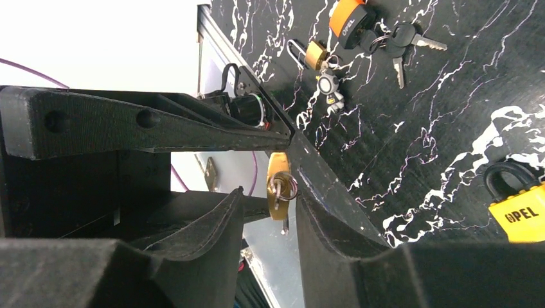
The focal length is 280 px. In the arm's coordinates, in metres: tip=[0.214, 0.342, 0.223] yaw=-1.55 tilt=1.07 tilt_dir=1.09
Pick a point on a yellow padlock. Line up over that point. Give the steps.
Yellow padlock: pixel (517, 210)
Spot straight below the gripper: (463, 125)
Offset right in the picture ≈ 0.062 m
Offset up in the picture ≈ -0.045 m
Picture right, in the arm's axes = (cos(yaw), sin(yaw)) = (cos(-1.55), sin(-1.55)) = (0.021, -1.000)
Picture up, in the arm's axes = (-sin(yaw), cos(yaw)) = (1.000, 0.021)
Move = offset right · picture right + offset up · picture up = 0.062 · (0.021, -1.000) + (-0.045) · (1.000, 0.021) = (-0.044, -0.063) m
Target = tip + move = (0.214, 0.342) + (-0.044, -0.063) = (0.170, 0.279) m
Distance to move = √((-0.044)² + (-0.063)²) = 0.077 m
Lined up already (within 0.02 m)? 0.077 ≥ 0.02, so no
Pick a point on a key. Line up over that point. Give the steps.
Key: pixel (405, 38)
Spot straight below the gripper: (463, 125)
Offset right in the picture ≈ -0.066 m
Offset up in the picture ≈ 0.071 m
Picture right, in the arm's axes = (cos(yaw), sin(yaw)) = (cos(-1.55), sin(-1.55)) = (0.021, -1.000)
Picture up, in the arm's axes = (-sin(yaw), cos(yaw)) = (1.000, 0.021)
Move = offset right · picture right + offset up · picture up = -0.066 · (0.021, -1.000) + 0.071 · (1.000, 0.021) = (0.070, 0.067) m
Target = tip + move = (0.214, 0.342) + (0.070, 0.067) = (0.284, 0.409) m
Distance to move = √(0.070² + 0.067²) = 0.097 m
Lined up already (within 0.02 m)? 0.097 ≥ 0.02, so no
